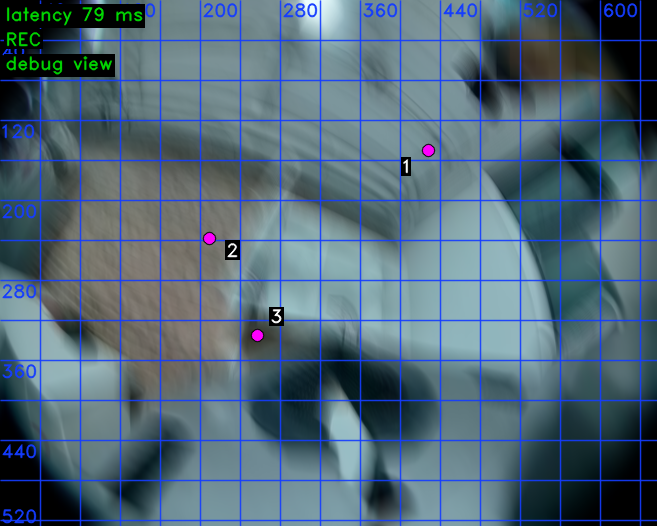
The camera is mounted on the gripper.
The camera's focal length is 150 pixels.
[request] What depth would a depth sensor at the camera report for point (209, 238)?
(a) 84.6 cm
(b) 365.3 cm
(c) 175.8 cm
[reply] a
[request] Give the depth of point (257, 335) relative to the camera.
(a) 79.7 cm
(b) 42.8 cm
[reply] a
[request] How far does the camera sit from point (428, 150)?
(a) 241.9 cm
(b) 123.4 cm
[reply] b
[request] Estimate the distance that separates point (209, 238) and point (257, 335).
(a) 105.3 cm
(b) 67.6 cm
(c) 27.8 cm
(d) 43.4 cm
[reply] b
